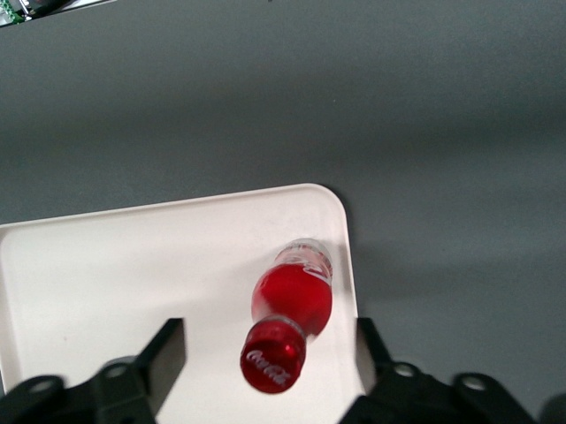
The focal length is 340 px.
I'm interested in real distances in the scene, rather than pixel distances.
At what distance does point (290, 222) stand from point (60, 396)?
0.796ft

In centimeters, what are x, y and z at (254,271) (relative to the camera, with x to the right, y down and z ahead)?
(-3.2, 5.8, 33.1)

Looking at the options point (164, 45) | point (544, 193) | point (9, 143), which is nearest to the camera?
point (544, 193)

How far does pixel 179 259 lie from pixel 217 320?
7.1 centimetres

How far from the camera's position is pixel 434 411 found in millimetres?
91

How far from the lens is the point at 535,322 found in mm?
311

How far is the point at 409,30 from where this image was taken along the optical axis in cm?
30.4

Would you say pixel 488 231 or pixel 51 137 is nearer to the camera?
pixel 488 231

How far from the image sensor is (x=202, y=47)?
1.055 ft

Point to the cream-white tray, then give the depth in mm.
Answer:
[133,274], 343 mm

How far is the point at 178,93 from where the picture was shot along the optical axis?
327 millimetres

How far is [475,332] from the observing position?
0.317m

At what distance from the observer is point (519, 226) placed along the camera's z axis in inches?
12.07

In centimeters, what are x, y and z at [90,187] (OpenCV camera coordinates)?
(-19.9, -2.5, 34.2)

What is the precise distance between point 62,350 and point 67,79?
0.921 feet

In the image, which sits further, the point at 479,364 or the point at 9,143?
the point at 9,143

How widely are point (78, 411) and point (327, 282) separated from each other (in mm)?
168

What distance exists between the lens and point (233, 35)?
12.53 inches

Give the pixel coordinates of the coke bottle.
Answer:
(292,314)
